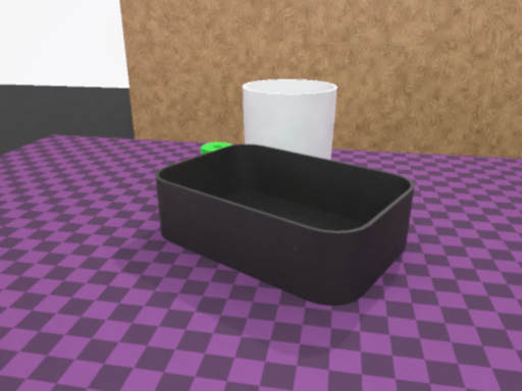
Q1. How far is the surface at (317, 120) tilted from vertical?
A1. 1 degree.

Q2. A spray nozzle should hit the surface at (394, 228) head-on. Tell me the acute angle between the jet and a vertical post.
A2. 90 degrees.

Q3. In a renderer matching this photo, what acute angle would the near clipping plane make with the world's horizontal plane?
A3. 67 degrees.

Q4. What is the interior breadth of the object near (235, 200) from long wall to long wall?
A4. 11.1 cm.

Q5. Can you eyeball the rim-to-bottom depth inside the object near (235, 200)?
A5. 4.5 cm.

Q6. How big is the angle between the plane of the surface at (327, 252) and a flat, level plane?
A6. 90 degrees.

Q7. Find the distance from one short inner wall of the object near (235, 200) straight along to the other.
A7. 16.4 cm.

